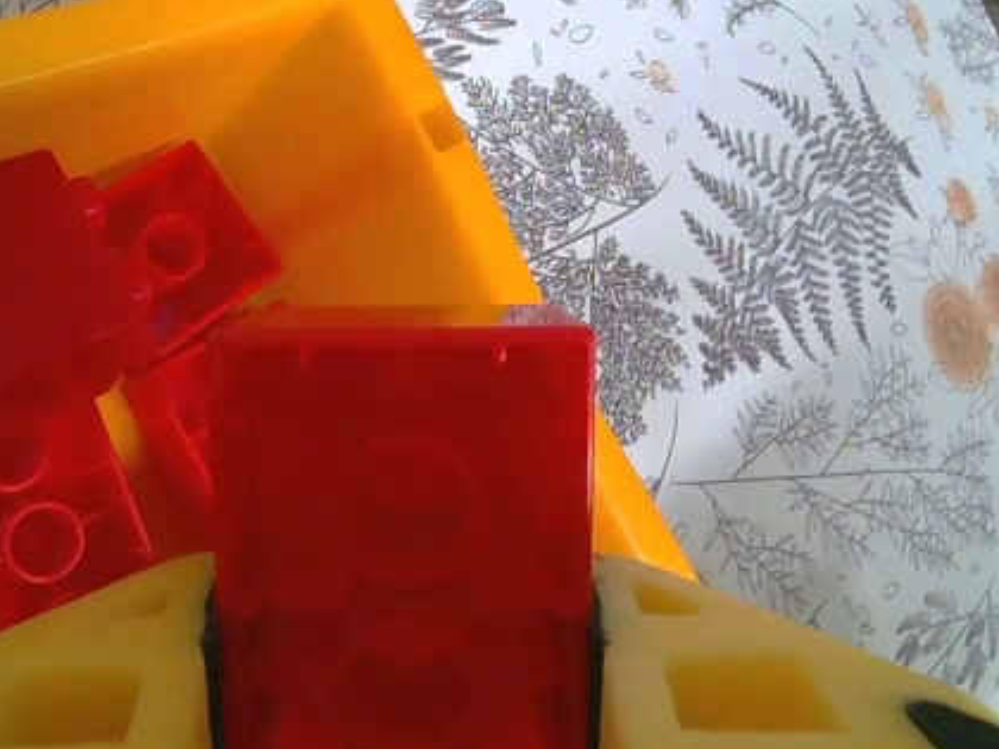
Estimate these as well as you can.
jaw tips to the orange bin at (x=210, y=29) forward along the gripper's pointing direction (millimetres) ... 65
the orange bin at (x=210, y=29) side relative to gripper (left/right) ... left
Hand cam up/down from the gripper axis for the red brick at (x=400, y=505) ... up
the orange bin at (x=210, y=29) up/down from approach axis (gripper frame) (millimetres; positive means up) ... 45
